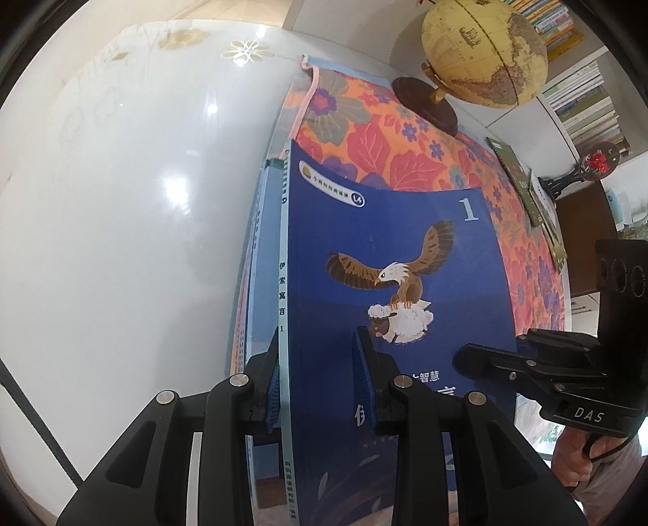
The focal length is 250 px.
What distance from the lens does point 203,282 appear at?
0.17 metres

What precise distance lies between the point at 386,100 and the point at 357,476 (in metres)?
0.39

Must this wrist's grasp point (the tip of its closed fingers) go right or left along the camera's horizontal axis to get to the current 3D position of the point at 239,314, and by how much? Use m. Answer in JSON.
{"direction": "left", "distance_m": 0.056}

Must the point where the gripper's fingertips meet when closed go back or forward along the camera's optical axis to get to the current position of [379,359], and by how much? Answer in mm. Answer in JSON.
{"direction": "back", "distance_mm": 39}

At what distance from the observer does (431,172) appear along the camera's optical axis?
26.9cm

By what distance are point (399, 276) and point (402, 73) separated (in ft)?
1.45

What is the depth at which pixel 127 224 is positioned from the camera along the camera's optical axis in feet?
0.50

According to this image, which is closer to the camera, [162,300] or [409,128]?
[162,300]

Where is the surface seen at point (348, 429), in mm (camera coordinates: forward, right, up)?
(107, 14, -81)

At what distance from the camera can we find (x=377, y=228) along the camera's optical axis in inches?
6.33

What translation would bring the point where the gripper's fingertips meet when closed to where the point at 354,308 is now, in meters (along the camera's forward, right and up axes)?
(0.004, 0.019, 0.013)

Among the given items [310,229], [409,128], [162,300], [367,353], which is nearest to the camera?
[367,353]

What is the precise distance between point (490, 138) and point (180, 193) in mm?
606

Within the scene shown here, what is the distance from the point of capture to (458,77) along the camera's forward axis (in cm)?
21.2

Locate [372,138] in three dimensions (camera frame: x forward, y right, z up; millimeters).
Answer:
(242, 57, 144)

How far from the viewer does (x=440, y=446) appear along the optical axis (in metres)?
0.05

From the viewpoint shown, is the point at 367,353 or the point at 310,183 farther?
the point at 310,183

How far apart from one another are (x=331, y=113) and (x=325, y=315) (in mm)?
217

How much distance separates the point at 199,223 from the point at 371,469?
20.2cm

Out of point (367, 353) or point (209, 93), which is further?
point (209, 93)

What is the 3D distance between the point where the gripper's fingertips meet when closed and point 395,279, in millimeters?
59

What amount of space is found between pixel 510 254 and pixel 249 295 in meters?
0.39

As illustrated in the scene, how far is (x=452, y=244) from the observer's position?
0.515 ft

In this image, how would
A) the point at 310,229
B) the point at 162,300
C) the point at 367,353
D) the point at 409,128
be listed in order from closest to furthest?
the point at 367,353, the point at 310,229, the point at 162,300, the point at 409,128

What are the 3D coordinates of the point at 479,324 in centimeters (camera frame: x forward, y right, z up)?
(13.6, 10.4, -3.6)

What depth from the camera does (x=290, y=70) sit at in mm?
246

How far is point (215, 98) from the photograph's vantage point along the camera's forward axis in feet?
0.66
